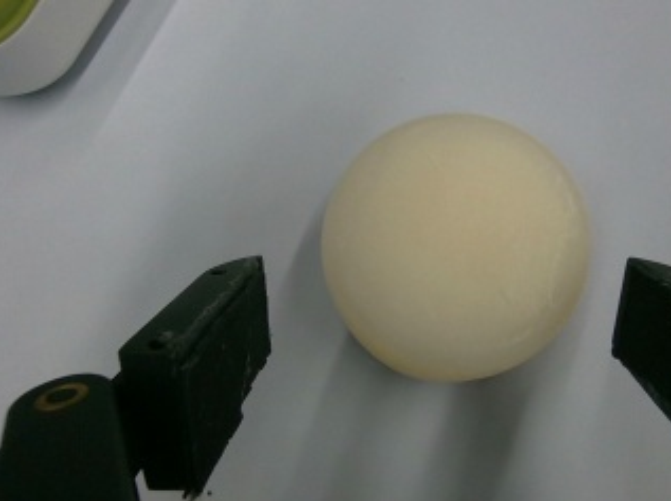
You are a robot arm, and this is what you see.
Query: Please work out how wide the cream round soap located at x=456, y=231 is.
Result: 6.5 cm
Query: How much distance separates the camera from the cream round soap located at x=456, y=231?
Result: 11.0 cm
